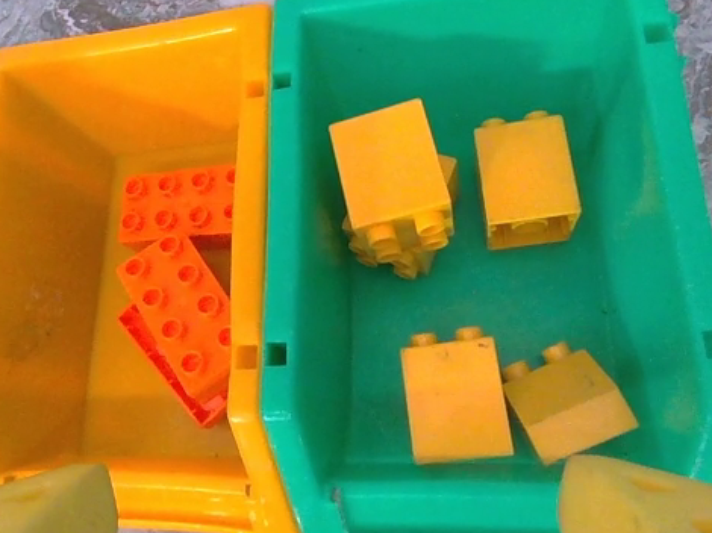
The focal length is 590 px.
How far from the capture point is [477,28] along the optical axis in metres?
0.202

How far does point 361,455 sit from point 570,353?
0.279 feet

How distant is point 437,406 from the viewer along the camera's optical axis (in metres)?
0.196

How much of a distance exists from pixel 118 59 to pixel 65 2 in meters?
0.162

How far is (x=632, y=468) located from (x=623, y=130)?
136mm

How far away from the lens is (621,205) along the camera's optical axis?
19.8 centimetres

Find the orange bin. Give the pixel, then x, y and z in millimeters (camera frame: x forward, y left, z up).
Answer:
(71, 356), at (249, 123, -39)

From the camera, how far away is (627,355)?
0.656ft

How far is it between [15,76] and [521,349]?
22.2 cm

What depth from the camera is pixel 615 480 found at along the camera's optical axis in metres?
0.081

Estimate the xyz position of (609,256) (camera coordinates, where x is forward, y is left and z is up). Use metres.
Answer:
(0.213, -0.090, 0.004)

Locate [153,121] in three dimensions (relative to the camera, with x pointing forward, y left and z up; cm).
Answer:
(25.6, 8.9, 6.4)

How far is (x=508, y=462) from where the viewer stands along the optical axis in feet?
0.637

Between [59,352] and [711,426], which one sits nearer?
[711,426]

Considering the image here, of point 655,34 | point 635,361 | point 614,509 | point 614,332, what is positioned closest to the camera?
point 614,509

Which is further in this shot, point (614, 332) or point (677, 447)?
point (614, 332)

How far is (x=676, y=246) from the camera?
15.4 cm

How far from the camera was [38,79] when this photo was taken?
22.6cm
